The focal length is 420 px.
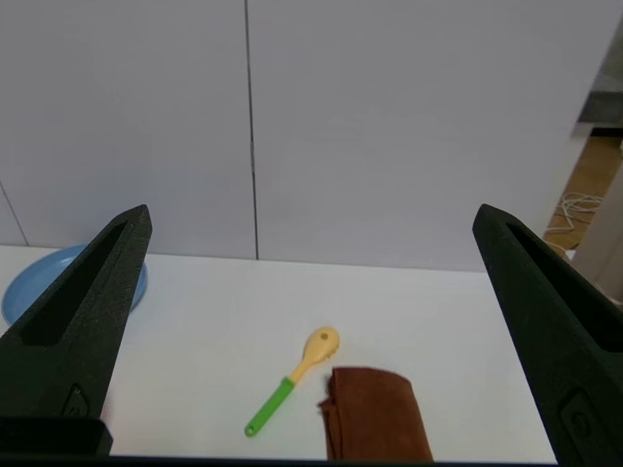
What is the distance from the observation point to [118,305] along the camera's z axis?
0.300 feet

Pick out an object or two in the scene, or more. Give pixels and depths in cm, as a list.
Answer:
- spoon [291, 379]: 49.7 cm

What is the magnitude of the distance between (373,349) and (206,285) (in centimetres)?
26.4

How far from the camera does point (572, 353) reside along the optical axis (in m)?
0.08

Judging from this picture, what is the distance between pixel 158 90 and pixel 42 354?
1.650ft

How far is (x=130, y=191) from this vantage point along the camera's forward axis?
606 millimetres

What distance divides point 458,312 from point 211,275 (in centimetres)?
36.9

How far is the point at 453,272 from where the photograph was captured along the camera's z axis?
0.68 metres

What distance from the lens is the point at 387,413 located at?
43.5 centimetres

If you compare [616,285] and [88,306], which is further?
[616,285]

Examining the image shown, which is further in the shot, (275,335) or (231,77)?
(275,335)

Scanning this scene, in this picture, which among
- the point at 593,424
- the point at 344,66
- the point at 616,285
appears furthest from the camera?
the point at 616,285

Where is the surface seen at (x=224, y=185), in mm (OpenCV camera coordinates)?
(-124, -68, 593)

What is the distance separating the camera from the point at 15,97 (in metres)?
0.52

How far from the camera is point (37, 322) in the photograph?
7.3 centimetres

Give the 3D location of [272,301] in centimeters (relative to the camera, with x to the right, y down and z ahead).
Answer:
(-5.8, 10.0, 61.2)

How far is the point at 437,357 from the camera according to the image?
1.794 feet

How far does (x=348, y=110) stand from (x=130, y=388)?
1.392 ft
